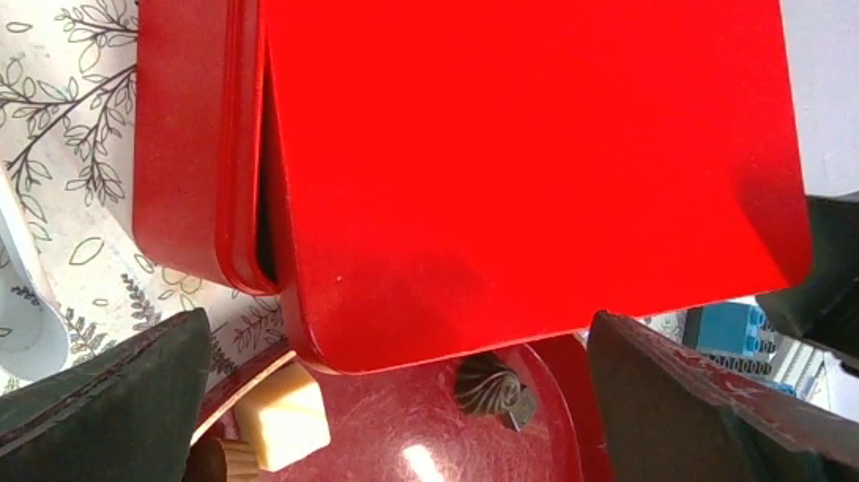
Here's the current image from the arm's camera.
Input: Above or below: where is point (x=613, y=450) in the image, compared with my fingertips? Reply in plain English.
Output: Point (x=613, y=450) appears below the fingertips in the image.
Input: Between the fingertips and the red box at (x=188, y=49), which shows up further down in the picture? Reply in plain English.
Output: In the picture, the fingertips appear further down.
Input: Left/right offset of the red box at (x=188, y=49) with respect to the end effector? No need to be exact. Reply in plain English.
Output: 2 in to the left or so.
